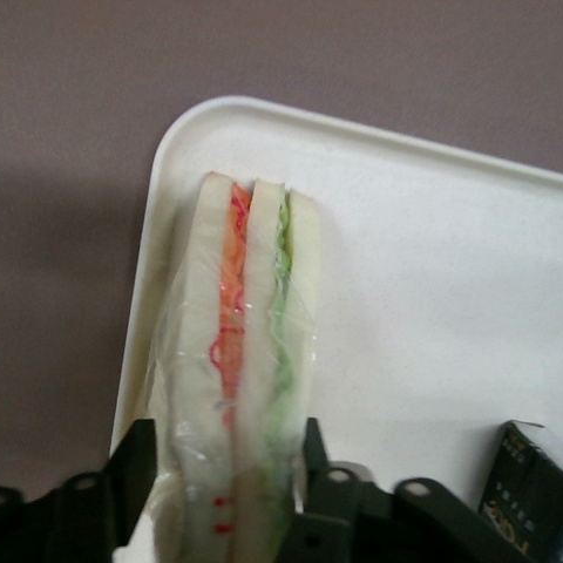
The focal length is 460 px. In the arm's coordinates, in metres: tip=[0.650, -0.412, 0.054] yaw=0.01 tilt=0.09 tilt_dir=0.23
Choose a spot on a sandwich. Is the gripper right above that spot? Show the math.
Sandwich: at (241, 353)
Where the gripper would land: (254, 433)
Error right in the picture ≈ -0.005 m
Error up in the picture ≈ 0.032 m
Picture right, in the arm's axes = (cos(yaw), sin(yaw)) = (cos(0.01), sin(0.01)) = (1.000, 0.010)
Picture up, in the arm's axes = (-sin(yaw), cos(yaw)) = (-0.010, 1.000)
Move = error right * picture right + error up * picture up = -0.005 * (1.000, 0.010) + 0.032 * (-0.010, 1.000) = (-0.005, 0.032) m
Target = tip + move = (0.650, -0.412) + (-0.005, 0.032) = (0.645, -0.380) m
Length of the move = sqrt((-0.005)^2 + 0.032^2) = 0.032 m
Lined up (within 0.02 m)? 0.032 >= 0.02, so no
